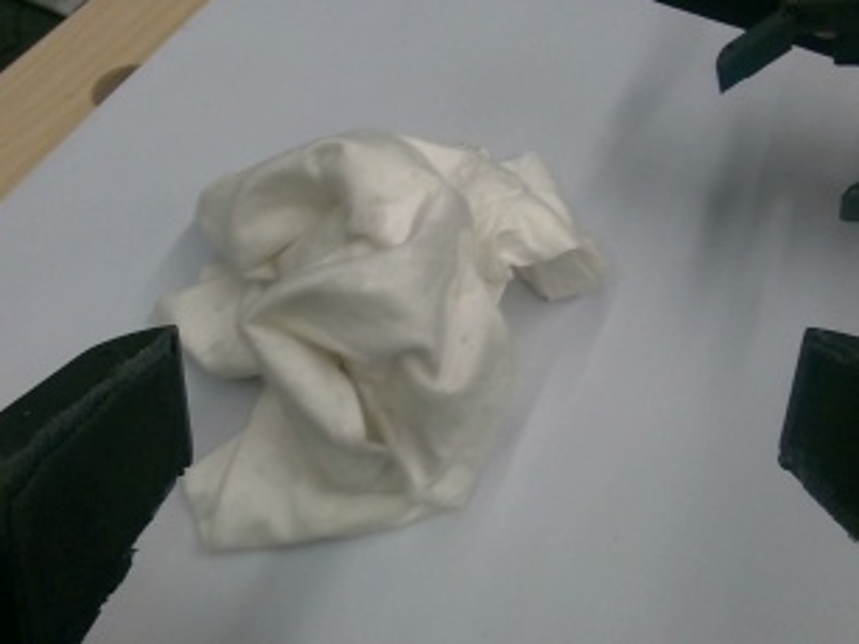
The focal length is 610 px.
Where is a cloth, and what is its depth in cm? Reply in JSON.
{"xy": [384, 337], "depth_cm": 21.5}
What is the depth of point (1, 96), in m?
0.398
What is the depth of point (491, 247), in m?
0.264
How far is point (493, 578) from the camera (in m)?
0.264
